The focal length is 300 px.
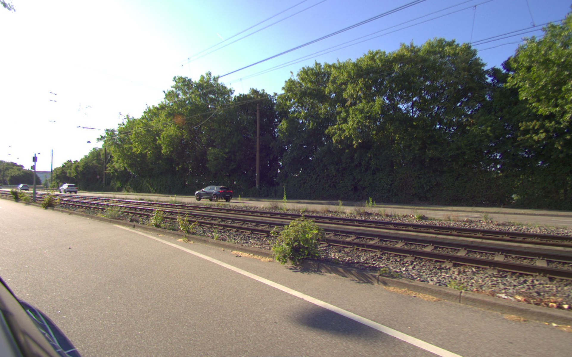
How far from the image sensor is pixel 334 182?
3185 centimetres

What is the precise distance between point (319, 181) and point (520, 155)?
17138 mm

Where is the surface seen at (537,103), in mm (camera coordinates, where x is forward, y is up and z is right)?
(19079, 4594, 16443)

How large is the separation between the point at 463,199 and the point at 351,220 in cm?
1631

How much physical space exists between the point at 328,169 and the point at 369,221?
1967 centimetres

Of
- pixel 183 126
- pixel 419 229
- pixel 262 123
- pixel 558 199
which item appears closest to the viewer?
pixel 419 229

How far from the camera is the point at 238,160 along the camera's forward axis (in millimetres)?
38667

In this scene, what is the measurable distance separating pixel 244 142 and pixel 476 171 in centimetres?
2698

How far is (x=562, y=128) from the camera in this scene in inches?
737

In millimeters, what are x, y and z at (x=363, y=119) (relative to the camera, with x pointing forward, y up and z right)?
(25764, 4930, 7134)

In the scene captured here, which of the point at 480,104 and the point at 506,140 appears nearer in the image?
the point at 506,140

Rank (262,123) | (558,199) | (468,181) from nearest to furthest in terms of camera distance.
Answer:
(558,199) < (468,181) < (262,123)

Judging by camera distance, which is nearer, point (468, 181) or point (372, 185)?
point (468, 181)

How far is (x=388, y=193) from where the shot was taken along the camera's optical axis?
2708 centimetres

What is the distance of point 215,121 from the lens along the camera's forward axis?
1654 inches

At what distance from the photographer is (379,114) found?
25107 mm

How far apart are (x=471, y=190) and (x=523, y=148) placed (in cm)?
445

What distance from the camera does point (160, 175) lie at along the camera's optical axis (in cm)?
5285

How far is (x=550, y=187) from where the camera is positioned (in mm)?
19976

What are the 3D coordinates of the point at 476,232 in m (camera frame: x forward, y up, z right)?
(9.16, -1.66, 6.01)

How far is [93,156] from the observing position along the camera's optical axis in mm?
73836

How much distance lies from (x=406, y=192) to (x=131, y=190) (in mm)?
52863

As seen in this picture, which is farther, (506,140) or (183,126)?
(183,126)
